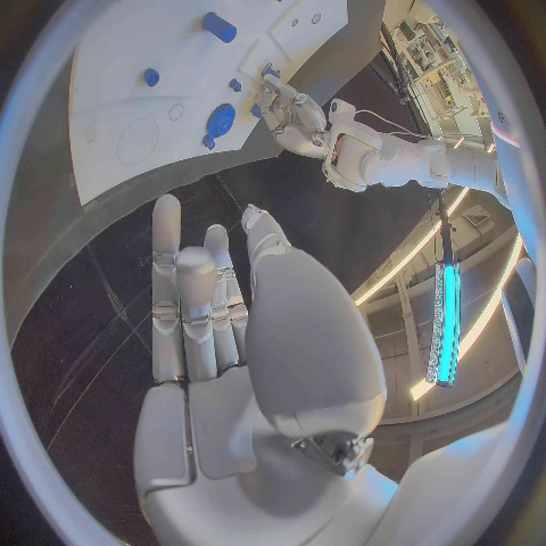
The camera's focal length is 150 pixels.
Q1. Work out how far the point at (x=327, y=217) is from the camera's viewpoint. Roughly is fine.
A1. Approximately 106 centimetres.

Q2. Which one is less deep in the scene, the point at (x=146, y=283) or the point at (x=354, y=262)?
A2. The point at (x=146, y=283) is closer to the camera.

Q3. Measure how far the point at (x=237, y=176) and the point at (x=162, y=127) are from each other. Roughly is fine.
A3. It comes to 96 centimetres.

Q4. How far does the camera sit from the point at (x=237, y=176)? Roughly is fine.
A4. I'd say 102 centimetres.

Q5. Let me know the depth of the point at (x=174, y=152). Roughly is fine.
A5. I'd estimate 21 centimetres.

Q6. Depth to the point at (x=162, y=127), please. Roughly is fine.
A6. Its depth is about 15 centimetres.

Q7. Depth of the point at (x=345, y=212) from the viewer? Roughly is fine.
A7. It's roughly 103 centimetres from the lens.

